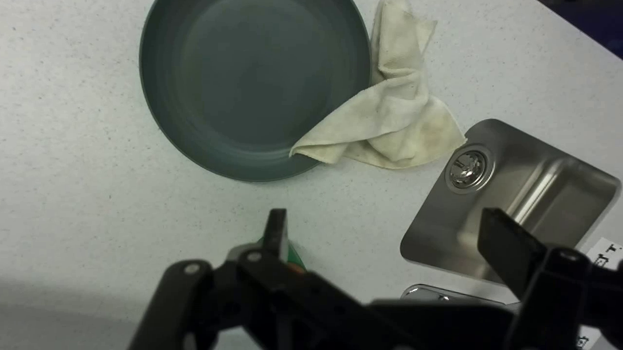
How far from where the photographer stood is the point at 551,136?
21.93 inches

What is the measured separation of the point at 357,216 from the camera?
0.54 metres

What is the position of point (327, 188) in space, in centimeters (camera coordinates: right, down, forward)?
(2.1, 1.7, 50.8)

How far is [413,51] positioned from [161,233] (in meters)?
0.40

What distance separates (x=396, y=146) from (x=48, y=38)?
1.374ft

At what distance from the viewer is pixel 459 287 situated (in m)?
0.66

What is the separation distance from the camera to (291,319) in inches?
3.62

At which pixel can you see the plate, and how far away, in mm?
(253, 78), 416 mm

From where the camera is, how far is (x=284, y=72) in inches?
16.58

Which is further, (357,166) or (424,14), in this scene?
(357,166)

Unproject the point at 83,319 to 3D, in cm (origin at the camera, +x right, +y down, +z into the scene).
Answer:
(-32.5, 20.4, 50.8)

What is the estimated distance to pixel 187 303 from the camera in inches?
3.67

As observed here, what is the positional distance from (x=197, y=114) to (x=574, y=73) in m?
0.53

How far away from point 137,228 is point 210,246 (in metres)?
0.10

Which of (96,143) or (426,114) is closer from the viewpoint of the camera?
(96,143)

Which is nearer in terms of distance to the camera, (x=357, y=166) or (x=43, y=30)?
(x=43, y=30)

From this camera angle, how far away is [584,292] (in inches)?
3.63

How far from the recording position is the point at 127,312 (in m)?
0.52
